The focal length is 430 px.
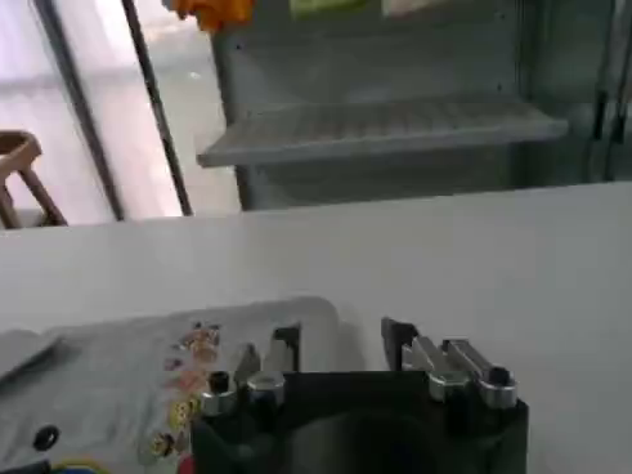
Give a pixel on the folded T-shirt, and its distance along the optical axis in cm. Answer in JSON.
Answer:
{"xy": [98, 387], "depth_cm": 26.8}

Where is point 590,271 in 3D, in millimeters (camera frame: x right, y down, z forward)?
(233, 29, 349)

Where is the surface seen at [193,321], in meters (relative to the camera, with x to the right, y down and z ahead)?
(-0.090, 0.062, 0.316)

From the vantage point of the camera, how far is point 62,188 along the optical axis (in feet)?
6.414

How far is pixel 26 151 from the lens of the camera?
1495 millimetres

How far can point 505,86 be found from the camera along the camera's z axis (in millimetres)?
1279

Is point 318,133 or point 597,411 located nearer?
point 597,411

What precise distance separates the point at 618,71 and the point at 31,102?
202.8 centimetres

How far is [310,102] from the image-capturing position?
4.524 feet

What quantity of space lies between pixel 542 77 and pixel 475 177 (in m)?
0.342

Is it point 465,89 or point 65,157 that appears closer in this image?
point 465,89

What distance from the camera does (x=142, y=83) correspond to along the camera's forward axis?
1.662 meters

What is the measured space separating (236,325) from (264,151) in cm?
81.0

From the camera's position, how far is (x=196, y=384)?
0.262m

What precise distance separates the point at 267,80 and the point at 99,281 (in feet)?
3.494

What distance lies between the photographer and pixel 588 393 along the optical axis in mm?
243

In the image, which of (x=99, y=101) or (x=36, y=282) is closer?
(x=36, y=282)

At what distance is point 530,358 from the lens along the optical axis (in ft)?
0.894
